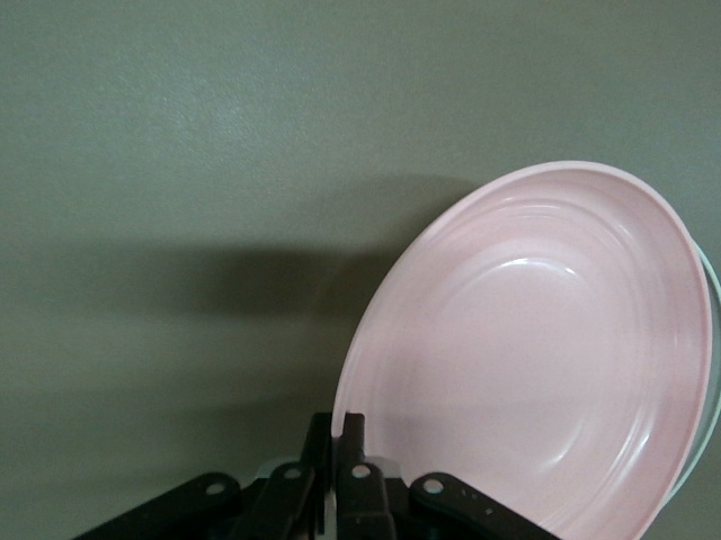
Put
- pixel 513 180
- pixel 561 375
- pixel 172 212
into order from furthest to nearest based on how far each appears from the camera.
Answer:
pixel 561 375, pixel 172 212, pixel 513 180

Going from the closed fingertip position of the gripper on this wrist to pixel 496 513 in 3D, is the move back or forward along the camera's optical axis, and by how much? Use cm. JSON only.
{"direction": "back", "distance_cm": 6.6}

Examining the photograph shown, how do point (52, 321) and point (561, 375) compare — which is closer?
point (52, 321)

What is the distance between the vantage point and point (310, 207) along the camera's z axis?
0.19 meters

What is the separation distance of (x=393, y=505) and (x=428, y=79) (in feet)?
0.56

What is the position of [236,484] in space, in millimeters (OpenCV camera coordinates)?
(-33, 54, 112)

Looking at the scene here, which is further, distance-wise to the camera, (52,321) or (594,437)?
(594,437)

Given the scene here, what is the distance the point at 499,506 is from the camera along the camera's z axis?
0.334 ft

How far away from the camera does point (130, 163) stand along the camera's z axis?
0.17 metres

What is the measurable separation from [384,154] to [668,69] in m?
0.16

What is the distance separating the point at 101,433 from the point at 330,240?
131 mm

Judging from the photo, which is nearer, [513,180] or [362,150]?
[513,180]

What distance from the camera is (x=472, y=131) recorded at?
0.20 meters

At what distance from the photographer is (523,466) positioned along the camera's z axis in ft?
0.67

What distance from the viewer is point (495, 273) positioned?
7.14 inches

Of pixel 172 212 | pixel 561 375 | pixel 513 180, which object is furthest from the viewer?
pixel 561 375

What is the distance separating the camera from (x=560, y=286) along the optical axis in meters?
0.19

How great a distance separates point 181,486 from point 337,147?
5.53 inches

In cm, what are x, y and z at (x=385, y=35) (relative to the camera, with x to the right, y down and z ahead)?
(0.9, -10.4, 18.7)

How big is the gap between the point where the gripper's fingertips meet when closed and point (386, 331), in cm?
4.5

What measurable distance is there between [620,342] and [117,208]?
0.23 m

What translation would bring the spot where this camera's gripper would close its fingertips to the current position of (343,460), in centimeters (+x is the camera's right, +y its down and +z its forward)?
(0.4, -0.8, -3.8)

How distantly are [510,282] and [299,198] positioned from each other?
0.322ft

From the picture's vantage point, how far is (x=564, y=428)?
21.0cm

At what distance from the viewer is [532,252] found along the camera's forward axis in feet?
0.60

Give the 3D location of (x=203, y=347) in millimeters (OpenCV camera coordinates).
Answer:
(-71, 32, 192)

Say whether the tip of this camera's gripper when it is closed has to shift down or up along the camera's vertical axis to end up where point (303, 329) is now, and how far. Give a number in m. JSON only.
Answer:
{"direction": "up", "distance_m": 0.037}
